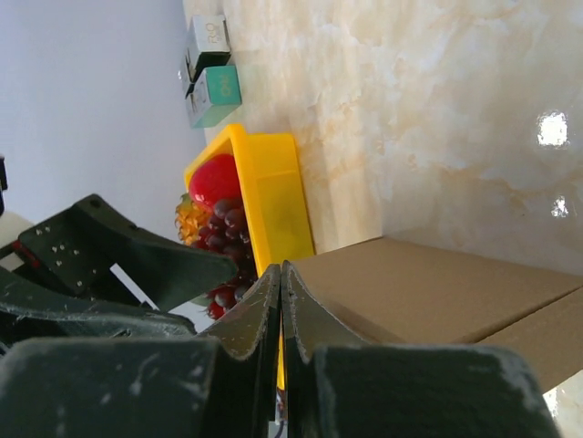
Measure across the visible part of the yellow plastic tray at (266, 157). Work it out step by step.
Real span ≈ 14.4 cm
Opposite edges: (216, 136), (312, 250)
Span in pixels = √((312 − 216)² + (250 − 136)²) = 149 px
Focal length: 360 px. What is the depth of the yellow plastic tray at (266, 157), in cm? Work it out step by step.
Depth = focal length × real span ÷ span in pixels = 360 × 14.4 ÷ 149 = 34.8 cm
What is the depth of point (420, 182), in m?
0.202
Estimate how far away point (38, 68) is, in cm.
61.6
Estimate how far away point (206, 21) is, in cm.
44.2
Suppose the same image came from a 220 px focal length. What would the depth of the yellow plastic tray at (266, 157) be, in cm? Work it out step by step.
Depth = focal length × real span ÷ span in pixels = 220 × 14.4 ÷ 149 = 21.3 cm
